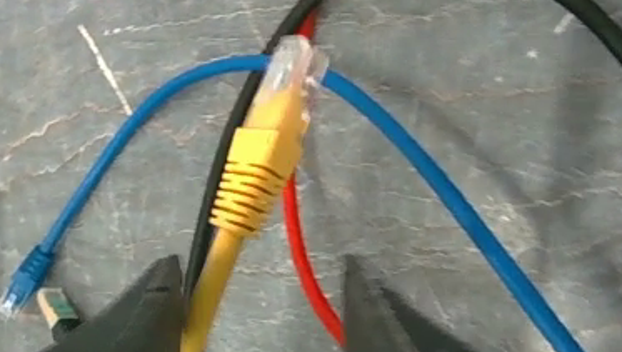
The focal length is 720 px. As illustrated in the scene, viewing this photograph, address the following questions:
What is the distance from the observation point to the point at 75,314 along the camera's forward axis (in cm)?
34.5

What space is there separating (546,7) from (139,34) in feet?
0.60

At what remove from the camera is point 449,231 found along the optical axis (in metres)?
0.24

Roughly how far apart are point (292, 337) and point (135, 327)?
0.18 meters

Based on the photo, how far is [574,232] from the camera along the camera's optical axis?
8.81 inches

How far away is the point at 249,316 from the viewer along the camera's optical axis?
28.9 cm

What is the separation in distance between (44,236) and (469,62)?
0.769 ft

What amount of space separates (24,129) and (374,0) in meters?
0.21

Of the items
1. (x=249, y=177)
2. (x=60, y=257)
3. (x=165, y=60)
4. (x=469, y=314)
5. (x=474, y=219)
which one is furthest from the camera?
(x=60, y=257)

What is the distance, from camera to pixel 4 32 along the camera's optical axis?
391 millimetres

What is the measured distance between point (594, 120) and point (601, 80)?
0.01 meters

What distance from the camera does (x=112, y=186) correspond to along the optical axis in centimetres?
33.6

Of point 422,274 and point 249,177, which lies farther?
point 422,274

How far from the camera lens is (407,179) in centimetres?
25.5

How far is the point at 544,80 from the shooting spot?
231 millimetres

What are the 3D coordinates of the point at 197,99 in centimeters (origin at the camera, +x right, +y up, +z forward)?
(-4.9, 3.3, 31.0)

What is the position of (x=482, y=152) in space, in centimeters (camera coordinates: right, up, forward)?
(5.6, 0.8, 24.1)

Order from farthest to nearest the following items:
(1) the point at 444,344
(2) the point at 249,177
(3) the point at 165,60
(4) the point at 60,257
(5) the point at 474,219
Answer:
(4) the point at 60,257 → (3) the point at 165,60 → (5) the point at 474,219 → (2) the point at 249,177 → (1) the point at 444,344

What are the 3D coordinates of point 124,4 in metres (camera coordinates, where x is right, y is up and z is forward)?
(-0.089, 0.082, 0.339)

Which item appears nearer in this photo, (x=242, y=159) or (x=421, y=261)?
(x=242, y=159)

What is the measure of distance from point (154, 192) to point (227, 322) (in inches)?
2.74

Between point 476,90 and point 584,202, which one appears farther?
point 476,90

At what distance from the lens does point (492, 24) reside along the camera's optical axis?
0.792 feet
